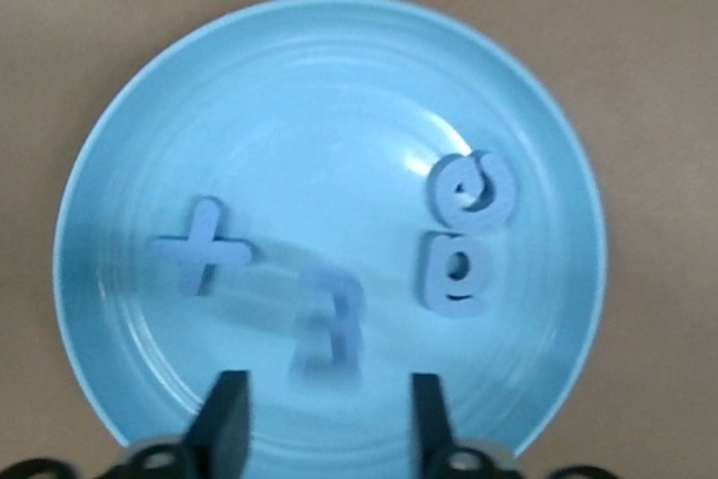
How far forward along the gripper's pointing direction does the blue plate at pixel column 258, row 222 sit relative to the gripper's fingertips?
approx. 3.1 inches
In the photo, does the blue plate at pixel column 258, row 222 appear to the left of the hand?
yep
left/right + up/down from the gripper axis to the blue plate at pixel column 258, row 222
left: 1.2 inches and up: 1.6 inches
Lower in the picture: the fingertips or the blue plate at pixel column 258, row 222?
the fingertips
